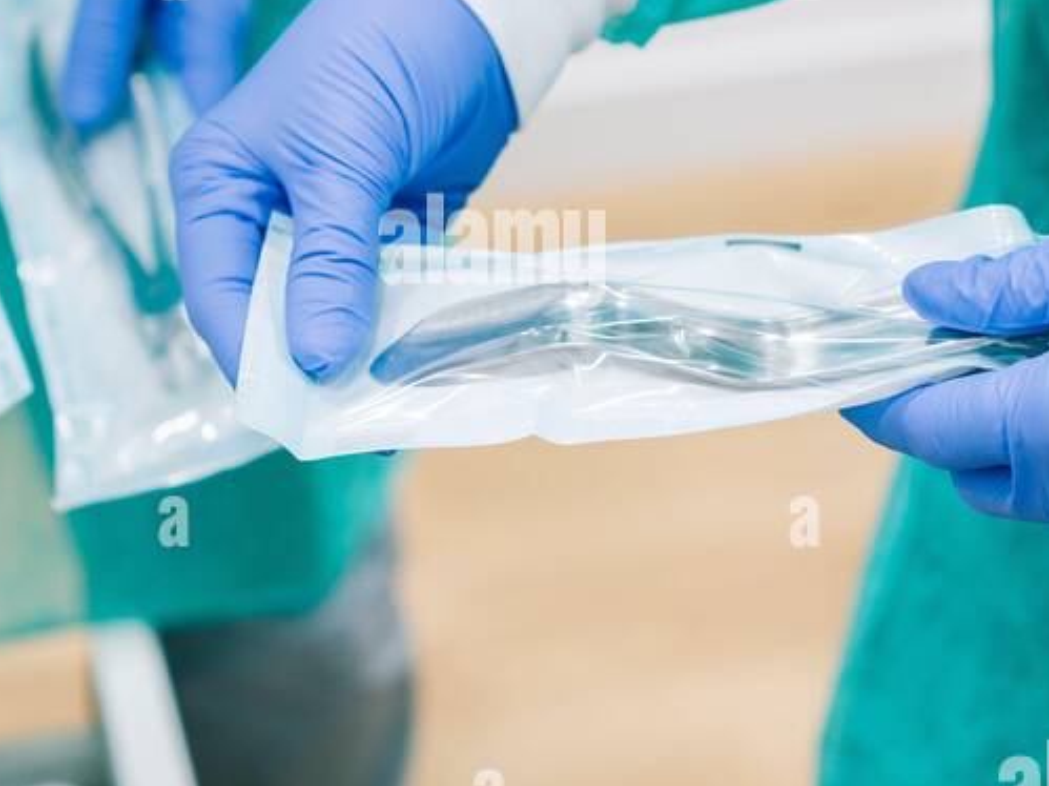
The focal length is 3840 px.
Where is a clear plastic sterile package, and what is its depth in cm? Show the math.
Position in the image: (619, 337)
Opposite edges: (242, 377), (1045, 343)
Size in the image = √((1045 - 242)² + (377 - 343)²) = 804 px
Real size ≈ 18.9 cm
Depth = focal length · real size / size in the image = 3840 · 18.9 / 804 = 90.3 cm
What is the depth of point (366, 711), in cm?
137.1
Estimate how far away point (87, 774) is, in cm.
115.9
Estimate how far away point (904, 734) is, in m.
1.106
